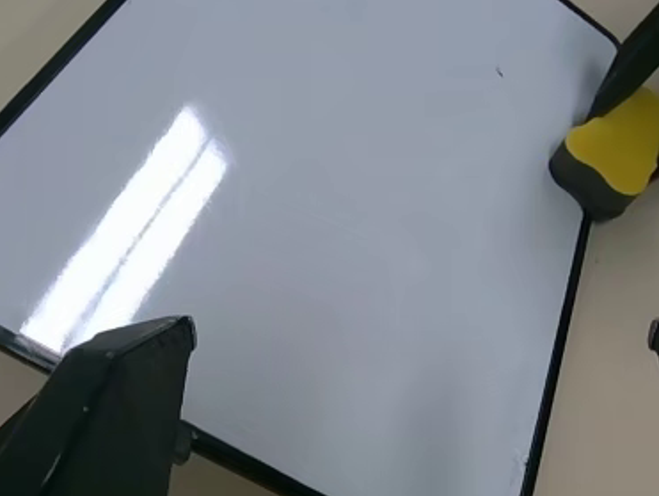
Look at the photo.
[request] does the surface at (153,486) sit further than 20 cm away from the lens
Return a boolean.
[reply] false
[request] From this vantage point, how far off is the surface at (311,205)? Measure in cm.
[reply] Approximately 22.2 cm.
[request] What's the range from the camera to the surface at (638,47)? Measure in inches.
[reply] Around 11.3 in.
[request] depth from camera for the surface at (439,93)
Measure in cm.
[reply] I'd estimate 26.7 cm.
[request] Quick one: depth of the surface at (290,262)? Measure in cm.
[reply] 21.0 cm.
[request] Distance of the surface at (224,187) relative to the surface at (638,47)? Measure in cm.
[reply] roughly 18.8 cm
